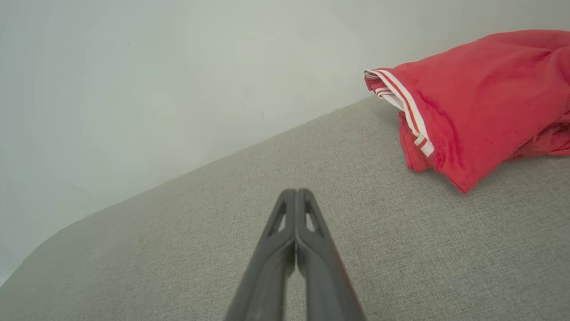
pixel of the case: No case in view
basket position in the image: Not in the image
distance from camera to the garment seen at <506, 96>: 19.5cm
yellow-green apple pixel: No yellow-green apple in this image
